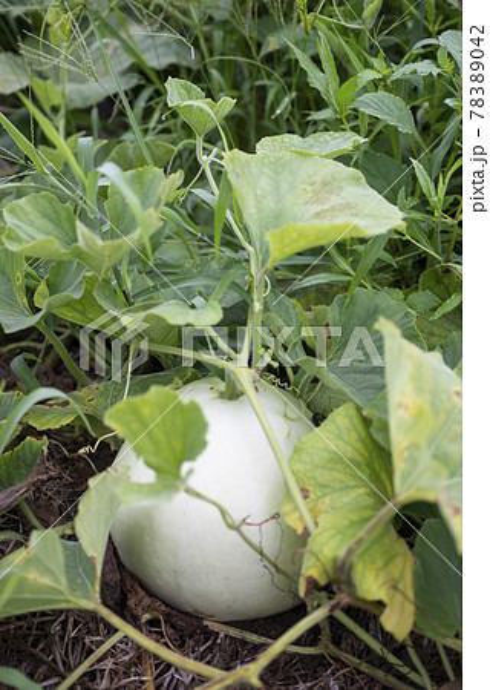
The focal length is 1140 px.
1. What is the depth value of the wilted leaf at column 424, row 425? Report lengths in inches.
37.6 inches.
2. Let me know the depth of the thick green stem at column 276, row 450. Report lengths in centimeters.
109.5 centimeters.
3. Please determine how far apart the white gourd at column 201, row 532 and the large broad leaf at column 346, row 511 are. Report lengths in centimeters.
16.6 centimeters.
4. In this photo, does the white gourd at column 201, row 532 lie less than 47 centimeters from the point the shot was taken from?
No.
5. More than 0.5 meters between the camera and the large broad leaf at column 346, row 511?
Yes.
